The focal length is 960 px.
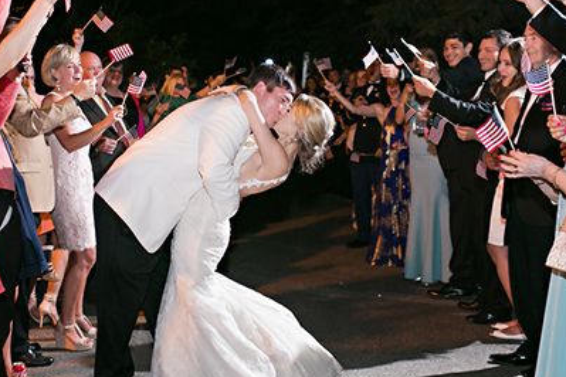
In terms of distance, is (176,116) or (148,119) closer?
(176,116)

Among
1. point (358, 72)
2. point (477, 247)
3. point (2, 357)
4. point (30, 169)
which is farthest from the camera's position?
point (358, 72)

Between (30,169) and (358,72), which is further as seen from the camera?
(358,72)

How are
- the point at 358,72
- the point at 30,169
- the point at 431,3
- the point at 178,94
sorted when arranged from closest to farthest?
the point at 30,169 < the point at 178,94 < the point at 358,72 < the point at 431,3

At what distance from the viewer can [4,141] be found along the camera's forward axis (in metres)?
5.68

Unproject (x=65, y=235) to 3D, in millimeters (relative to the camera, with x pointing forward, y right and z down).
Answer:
(7337, -1667, 366)

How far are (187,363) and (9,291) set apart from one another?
44.1 inches

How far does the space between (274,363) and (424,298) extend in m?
4.10

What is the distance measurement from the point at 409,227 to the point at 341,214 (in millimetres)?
5618

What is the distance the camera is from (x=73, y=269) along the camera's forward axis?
7.43 m

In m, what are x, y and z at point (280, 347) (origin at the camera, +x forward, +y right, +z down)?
(5.57, -0.02, 0.92)

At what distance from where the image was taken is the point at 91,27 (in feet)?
67.6

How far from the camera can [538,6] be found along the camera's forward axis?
18.0 ft

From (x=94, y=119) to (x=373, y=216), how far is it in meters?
4.33

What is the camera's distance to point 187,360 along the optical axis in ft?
17.9

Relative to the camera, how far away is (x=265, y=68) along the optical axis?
18.5 feet

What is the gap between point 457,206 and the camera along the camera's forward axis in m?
9.31

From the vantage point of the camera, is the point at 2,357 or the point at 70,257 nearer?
the point at 2,357

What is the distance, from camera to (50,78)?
718 centimetres

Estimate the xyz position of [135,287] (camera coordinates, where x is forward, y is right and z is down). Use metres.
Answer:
(5.69, -0.87, 0.58)

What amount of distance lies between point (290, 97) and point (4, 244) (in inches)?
72.9

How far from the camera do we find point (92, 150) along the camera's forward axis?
876 cm

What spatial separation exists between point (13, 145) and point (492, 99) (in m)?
3.75
